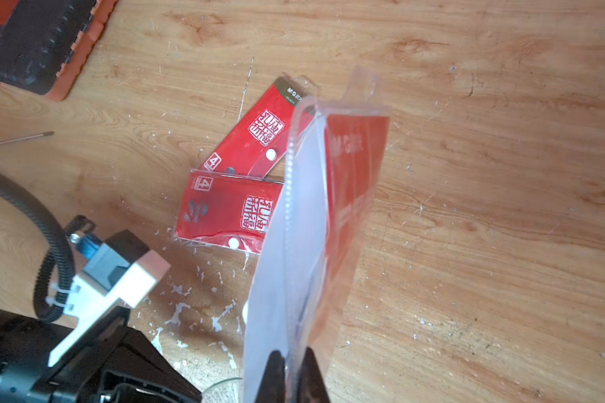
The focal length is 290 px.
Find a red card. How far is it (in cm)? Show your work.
Position in the image: (226, 210)
Opposite edges: (221, 245), (235, 176)
Apparent size = √((235 - 221)² + (245 - 176)²) = 70 px
Real size ≈ 7.9 cm
Depth = focal length · real size / apparent size = 290 · 7.9 / 70 = 32.7 cm
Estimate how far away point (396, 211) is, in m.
0.307
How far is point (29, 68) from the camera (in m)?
0.469
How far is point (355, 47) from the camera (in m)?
0.374
